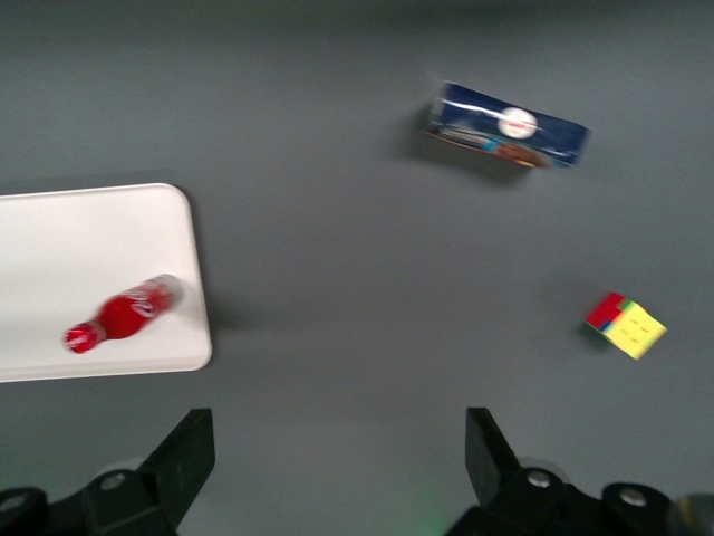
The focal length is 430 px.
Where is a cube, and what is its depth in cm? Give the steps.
Location: (626, 325)
Edges: (610, 342), (640, 306)
Size in pixels = sqrt((640 - 610)**2 + (342 - 306)**2) = 47 px
Actual size ~ 5.9 cm
Distance from the camera = focal length * actual size / size in pixels = 430 * 5.9 / 47 = 54.0 cm
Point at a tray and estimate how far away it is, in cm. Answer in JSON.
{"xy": [78, 245], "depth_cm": 59.2}
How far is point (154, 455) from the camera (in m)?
0.113
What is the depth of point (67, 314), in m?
0.614
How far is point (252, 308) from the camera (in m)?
0.610
